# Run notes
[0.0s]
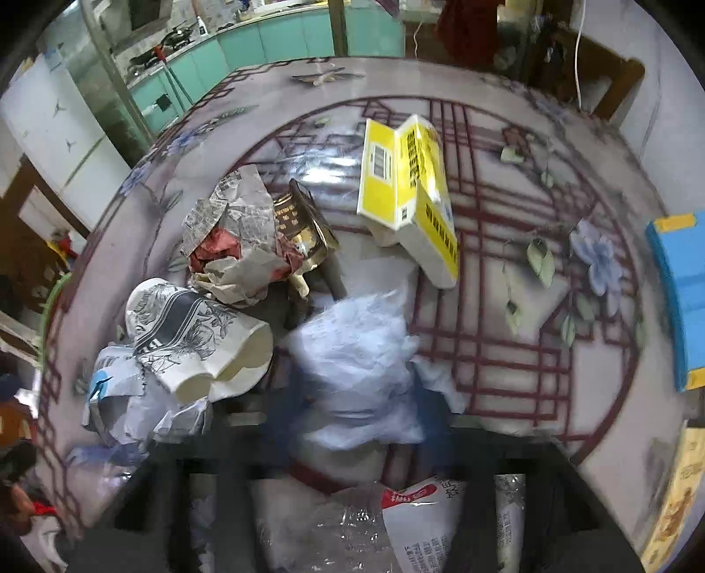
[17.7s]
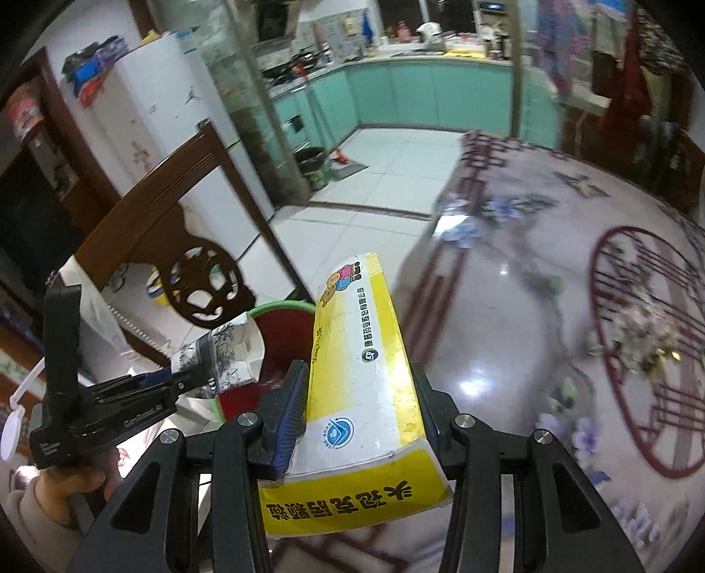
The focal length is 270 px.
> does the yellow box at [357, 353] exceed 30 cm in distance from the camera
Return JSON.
{"answer": false}
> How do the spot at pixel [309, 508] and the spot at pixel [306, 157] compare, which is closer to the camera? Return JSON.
{"answer": "spot at pixel [309, 508]"}
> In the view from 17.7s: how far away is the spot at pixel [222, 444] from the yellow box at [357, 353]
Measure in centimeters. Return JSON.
{"answer_cm": 6}
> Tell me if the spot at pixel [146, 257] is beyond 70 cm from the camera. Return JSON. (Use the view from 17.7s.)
{"answer": false}
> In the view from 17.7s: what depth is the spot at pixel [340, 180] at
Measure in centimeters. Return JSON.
{"answer_cm": 187}
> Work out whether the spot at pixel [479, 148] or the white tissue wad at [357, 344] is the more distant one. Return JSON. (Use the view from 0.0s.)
{"answer": "spot at pixel [479, 148]"}
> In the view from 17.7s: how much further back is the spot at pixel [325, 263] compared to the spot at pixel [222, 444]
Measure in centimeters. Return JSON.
{"answer_cm": 135}
